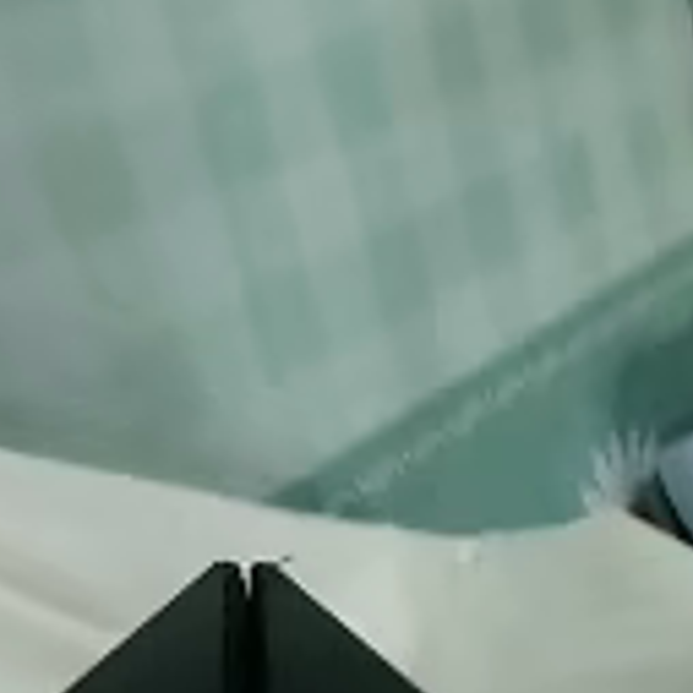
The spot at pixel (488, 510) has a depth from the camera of 627 mm.
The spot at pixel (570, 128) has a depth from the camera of 687 mm.
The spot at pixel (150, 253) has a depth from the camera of 483 mm.
